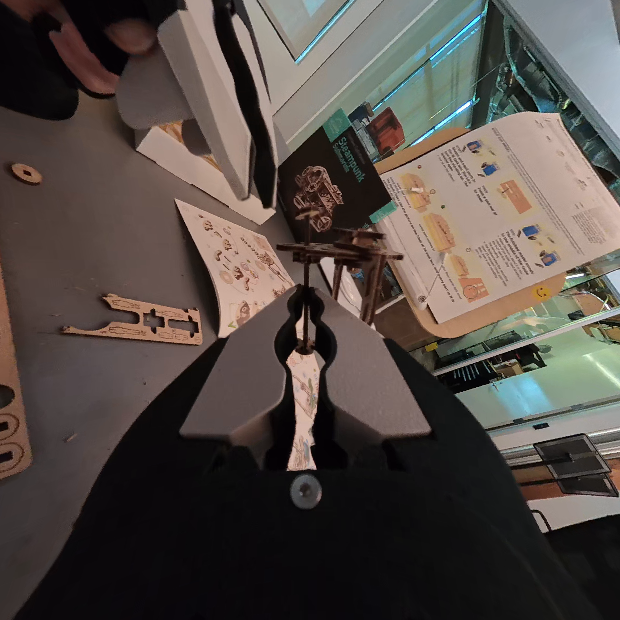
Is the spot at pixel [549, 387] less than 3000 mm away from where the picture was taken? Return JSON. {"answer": false}
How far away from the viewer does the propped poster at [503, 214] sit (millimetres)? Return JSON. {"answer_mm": 428}
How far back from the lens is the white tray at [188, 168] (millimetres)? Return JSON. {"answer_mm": 273}
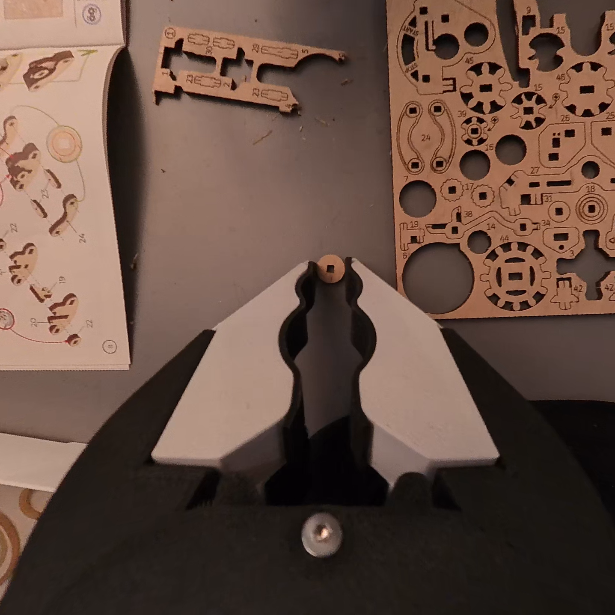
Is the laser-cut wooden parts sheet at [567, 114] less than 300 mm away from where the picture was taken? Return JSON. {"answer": true}
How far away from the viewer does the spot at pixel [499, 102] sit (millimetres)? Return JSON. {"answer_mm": 139}
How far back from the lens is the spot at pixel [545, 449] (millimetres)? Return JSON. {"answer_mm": 63}
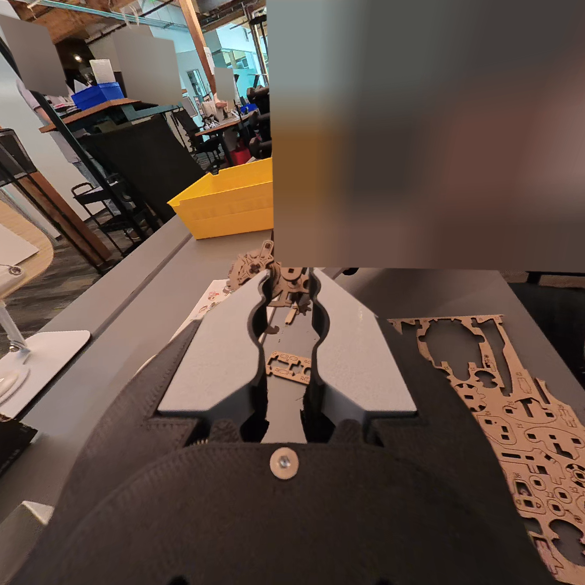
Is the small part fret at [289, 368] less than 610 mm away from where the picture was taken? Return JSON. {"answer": true}
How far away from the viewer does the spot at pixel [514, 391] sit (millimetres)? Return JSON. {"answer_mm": 194}
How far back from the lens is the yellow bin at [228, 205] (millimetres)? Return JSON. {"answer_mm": 524}
